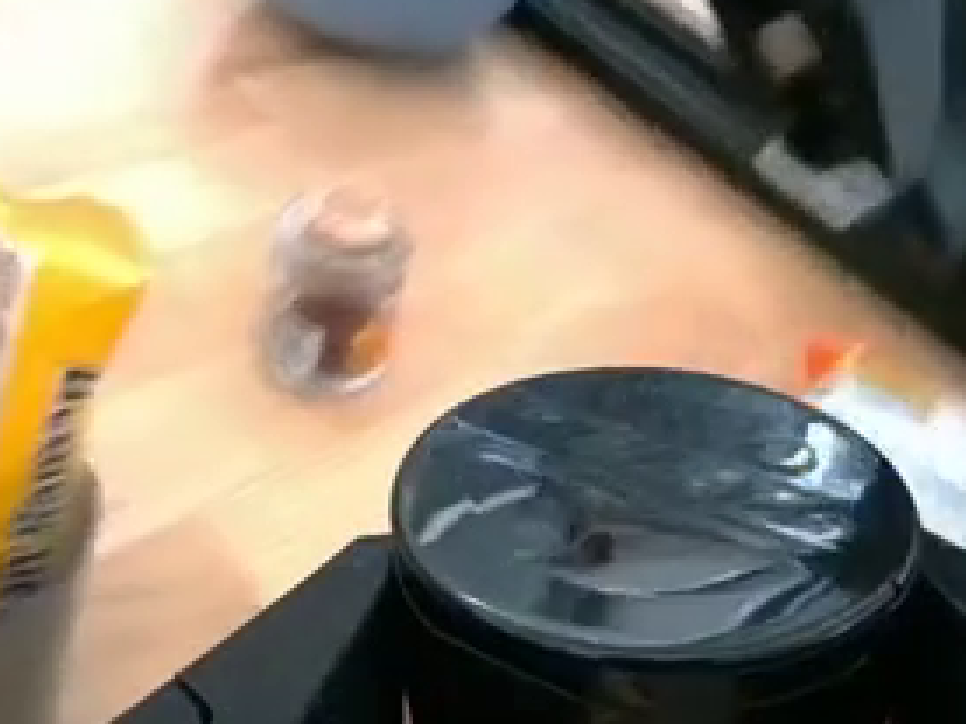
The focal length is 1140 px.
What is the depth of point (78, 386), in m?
0.18
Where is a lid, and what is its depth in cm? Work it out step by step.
Pixel: (649, 522)
Opposite edges: (414, 624), (883, 624)
Size in the image = 883 - 414 = 469 px
Real size ≈ 3.5 cm
Distance from the camera = focal length × real size / size in the image = 1140 × 3.5 / 469 = 8.5 cm
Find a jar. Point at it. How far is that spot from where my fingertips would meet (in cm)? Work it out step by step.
Where the fingertips would meet: pixel (628, 570), depth ≈ 11.0 cm
Jar: pixel (341, 236), depth ≈ 32.1 cm
Ahead = object depth - fingertip depth = 32.1 - 11.0 = 21.1 cm
Right of the fingertips ≈ -6.2 cm
Down from the fingertips ≈ -5.7 cm
Total distance = √(ahead² + right² + down²) = √(21.1² + (-6.2)² + (-5.7)²) = 22.7 cm
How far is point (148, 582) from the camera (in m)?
0.29
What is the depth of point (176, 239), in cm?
38.6
